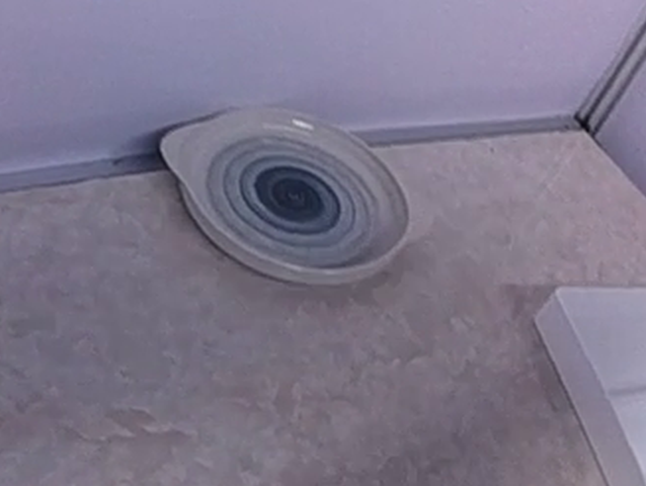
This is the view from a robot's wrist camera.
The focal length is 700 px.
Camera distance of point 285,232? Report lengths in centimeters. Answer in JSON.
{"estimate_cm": 52.5}
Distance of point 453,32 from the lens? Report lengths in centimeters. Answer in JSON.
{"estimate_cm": 64.9}
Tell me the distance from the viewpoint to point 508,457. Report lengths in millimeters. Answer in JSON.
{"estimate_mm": 459}
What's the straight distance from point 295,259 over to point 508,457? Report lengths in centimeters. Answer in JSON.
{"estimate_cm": 20.8}
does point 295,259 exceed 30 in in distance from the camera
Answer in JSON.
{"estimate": false}
